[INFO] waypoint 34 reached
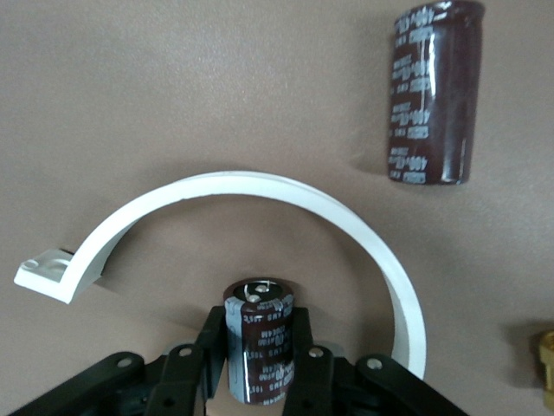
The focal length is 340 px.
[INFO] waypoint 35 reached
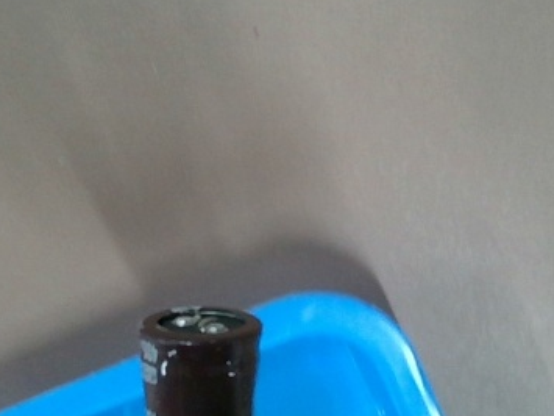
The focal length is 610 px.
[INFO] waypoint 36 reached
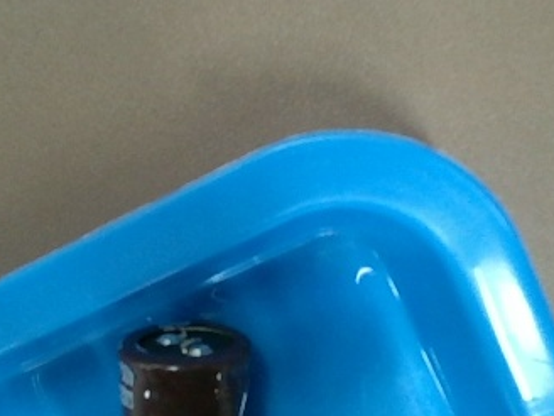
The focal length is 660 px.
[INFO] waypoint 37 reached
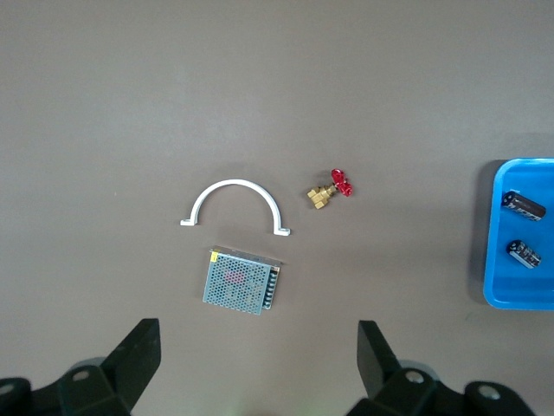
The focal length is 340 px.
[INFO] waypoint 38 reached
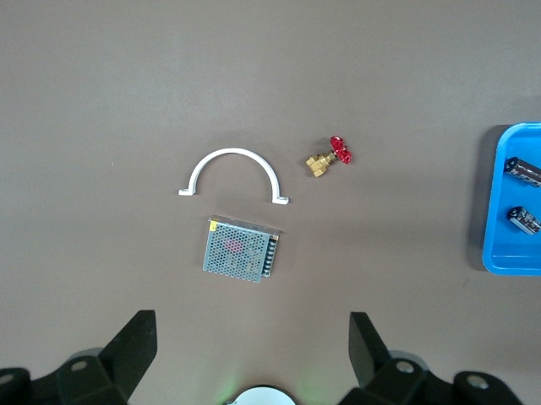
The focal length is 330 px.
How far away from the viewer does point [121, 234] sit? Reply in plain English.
About 64.9 cm from the camera.

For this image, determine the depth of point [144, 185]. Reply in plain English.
Maybe 62.3 cm.

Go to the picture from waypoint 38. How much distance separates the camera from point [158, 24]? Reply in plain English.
Approximately 55.9 cm.

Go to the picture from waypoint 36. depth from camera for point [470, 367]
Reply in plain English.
Roughly 14.3 cm.

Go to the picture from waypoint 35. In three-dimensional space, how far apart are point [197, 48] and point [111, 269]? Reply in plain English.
Around 9.3 cm.

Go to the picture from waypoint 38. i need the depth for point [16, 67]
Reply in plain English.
About 59.3 cm.

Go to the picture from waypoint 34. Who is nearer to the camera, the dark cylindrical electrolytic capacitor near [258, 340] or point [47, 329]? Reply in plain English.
The dark cylindrical electrolytic capacitor near [258, 340] is nearer.

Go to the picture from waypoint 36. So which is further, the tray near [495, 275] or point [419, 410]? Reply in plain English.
Point [419, 410] sits farther back.

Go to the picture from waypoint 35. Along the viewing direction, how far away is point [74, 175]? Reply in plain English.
It's about 23.5 cm away.

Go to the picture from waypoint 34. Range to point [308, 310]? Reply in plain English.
Approximately 16.4 cm.

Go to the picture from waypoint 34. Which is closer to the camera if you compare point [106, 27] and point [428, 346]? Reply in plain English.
Point [106, 27] is nearer.

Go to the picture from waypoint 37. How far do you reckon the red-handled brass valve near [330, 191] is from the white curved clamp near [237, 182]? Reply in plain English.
It comes to 16.6 cm.

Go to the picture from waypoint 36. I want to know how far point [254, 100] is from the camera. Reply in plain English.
Roughly 15.1 cm from the viewpoint.

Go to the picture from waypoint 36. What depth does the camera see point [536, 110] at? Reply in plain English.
That's 14.9 cm.

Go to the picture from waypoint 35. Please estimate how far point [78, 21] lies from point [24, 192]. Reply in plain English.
I'd say 7.0 cm.

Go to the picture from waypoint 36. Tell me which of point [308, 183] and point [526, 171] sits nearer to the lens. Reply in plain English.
Point [308, 183] is closest.

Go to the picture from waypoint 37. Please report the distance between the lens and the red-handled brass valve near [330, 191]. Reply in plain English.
Close to 58.3 cm.

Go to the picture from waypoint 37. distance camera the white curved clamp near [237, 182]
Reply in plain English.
Roughly 59.5 cm.

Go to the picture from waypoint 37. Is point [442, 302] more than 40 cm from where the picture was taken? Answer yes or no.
yes

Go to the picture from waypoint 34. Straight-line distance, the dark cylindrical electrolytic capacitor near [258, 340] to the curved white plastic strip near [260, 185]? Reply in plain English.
~6.3 cm

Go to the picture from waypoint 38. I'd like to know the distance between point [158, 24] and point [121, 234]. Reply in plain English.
About 39.5 cm apart.

